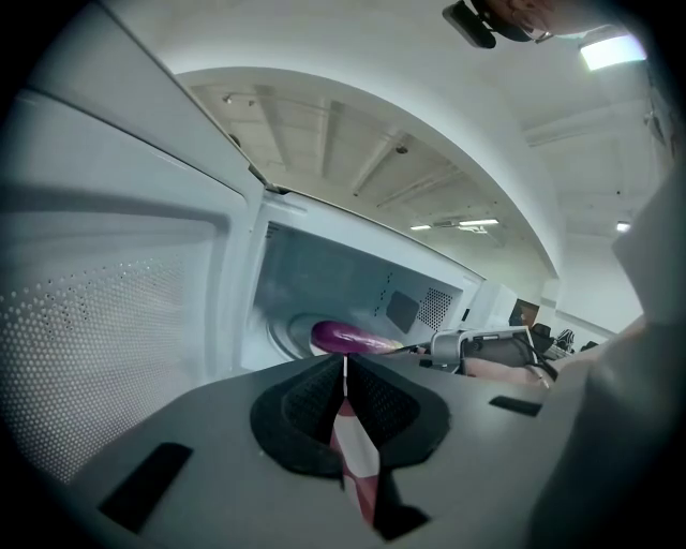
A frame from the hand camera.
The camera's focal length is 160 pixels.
The distance from point <447, 321> to the turntable seen at <281, 332> is 27.9 cm.
Depth-wise, of point <372, 374> and the turntable seen at <281, 332>, the nearer is point <372, 374>.
In the depth comparison of point <266, 267> and point <447, 321>, the closer one is point <447, 321>.
The distance between the lens and point <470, 165> is 113.3 cm.
Point <453, 401> is at a depth of 4.7 cm.
Seen from the camera, point <215, 322> lies at a depth of 10.6 cm.
Relative to the camera, point <243, 400> sits at a depth of 5.0 cm.
